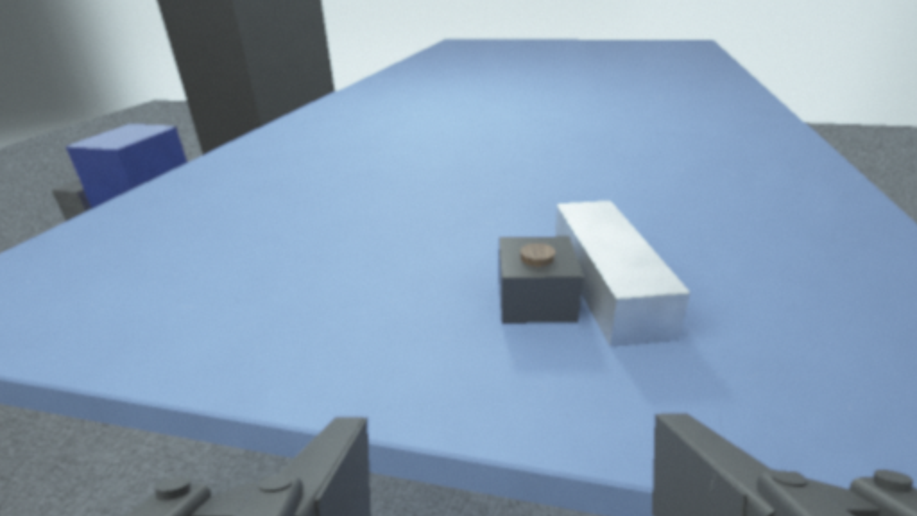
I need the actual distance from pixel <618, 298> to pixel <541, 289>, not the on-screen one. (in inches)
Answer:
2.3 in.
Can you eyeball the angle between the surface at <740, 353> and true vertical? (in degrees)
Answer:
90°.
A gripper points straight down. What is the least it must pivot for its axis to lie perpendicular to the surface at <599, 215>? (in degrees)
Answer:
0°.
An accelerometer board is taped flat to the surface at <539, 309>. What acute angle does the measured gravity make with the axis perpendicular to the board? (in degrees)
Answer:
90°.
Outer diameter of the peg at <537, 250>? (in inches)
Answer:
1.0 in.
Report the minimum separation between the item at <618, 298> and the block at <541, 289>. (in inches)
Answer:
0.2 in.
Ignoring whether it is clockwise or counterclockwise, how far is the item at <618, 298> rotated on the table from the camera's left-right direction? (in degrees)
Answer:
85°.
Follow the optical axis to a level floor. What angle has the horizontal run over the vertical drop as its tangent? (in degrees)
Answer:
62°.
